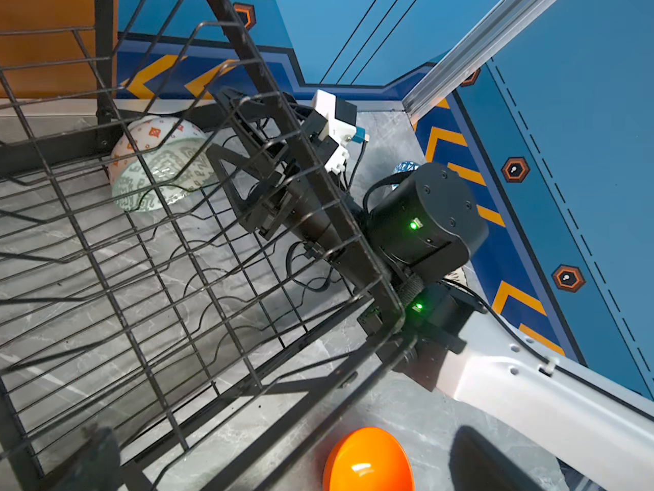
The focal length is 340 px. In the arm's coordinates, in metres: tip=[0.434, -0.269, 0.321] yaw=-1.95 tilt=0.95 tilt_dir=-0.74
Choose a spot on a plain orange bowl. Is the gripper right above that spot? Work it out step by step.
Plain orange bowl: pixel (369, 485)
Spot straight below the gripper: (151, 421)
Offset right in the image ≈ 0.249 m
Offset up in the image ≈ -0.070 m
Image right, in the arm's axes = (cos(yaw), sin(yaw)) = (cos(-1.95), sin(-1.95)) = (-0.370, -0.929)
Image up, in the arm's axes = (-sin(yaw), cos(yaw)) = (0.929, -0.370)
Move = offset right × image right + offset up × image up = 0.249 × (-0.370, -0.929) + (-0.070) × (0.929, -0.370) = (-0.157, -0.205) m
New position = tip + move = (0.434, -0.269) + (-0.157, -0.205) = (0.277, -0.474) m
Distance to move = √((-0.157)² + (-0.205)²) = 0.258 m
Lined up (within 0.02 m)? 0.258 ≥ 0.02, so no
